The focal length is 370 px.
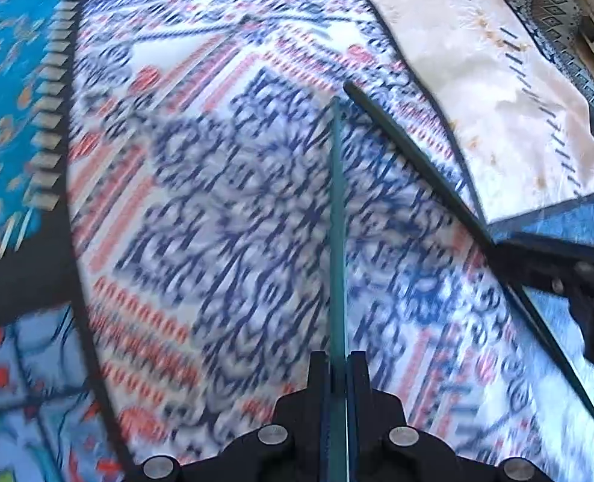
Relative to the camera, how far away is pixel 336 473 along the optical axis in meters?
0.112

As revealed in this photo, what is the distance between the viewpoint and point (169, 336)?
0.389ft

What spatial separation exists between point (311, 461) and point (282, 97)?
0.466 ft

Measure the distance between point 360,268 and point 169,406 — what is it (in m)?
0.087

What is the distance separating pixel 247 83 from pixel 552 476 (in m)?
0.246

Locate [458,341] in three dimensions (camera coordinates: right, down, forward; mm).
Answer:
(67, 41, 139)

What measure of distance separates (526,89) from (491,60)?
32 millimetres

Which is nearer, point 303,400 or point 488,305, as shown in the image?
point 303,400

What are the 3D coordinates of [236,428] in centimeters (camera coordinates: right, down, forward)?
(-2.2, 6.3, 11.3)

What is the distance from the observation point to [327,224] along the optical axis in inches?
5.62

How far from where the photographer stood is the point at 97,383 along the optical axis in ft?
0.353

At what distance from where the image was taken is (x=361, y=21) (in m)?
0.185

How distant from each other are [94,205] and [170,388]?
0.238ft

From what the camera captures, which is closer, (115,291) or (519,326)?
(115,291)

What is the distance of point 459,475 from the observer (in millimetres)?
58

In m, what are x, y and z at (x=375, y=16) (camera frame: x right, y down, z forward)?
(0.042, -0.136, 0.189)

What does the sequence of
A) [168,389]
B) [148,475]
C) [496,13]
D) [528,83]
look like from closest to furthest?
[148,475] → [168,389] → [528,83] → [496,13]

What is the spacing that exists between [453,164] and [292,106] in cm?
7.9

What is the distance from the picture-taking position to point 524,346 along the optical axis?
0.145 metres

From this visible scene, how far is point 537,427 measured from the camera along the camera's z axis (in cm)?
13.4

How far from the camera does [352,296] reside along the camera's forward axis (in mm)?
136

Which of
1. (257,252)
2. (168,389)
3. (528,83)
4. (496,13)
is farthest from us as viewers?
(496,13)
